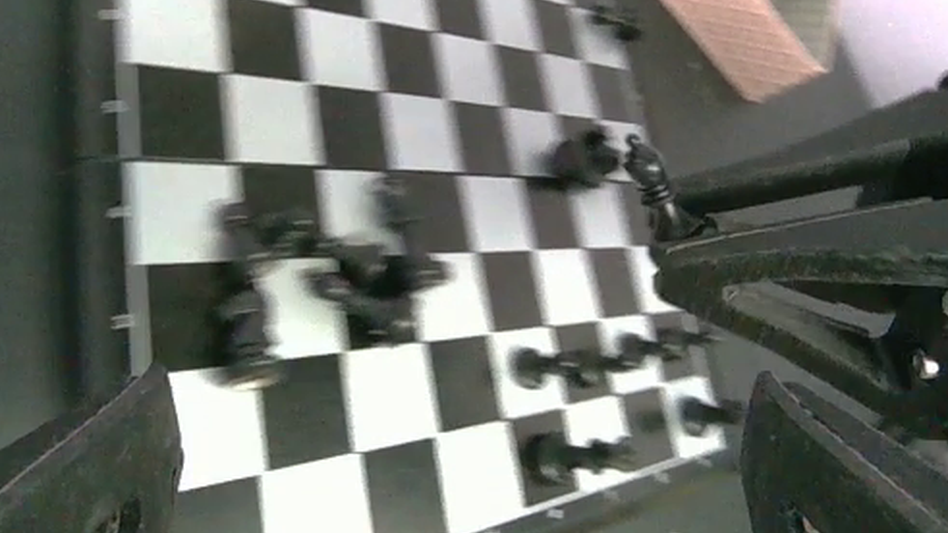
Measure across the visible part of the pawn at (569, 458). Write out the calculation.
Actual size ~ 4.3 cm
Edges: (524, 458), (634, 458)
Size in pixels = 634 - 524 = 110 px
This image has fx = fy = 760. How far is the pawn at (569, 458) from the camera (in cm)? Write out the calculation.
Depth = focal length * actual size / size in pixels = 760 * 4.3 / 110 = 29.7 cm
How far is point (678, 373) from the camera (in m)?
0.346
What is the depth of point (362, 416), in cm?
24.3
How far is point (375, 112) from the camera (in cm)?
28.8
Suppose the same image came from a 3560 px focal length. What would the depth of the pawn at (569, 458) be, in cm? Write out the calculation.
Depth = focal length * actual size / size in pixels = 3560 * 4.3 / 110 = 139.2 cm
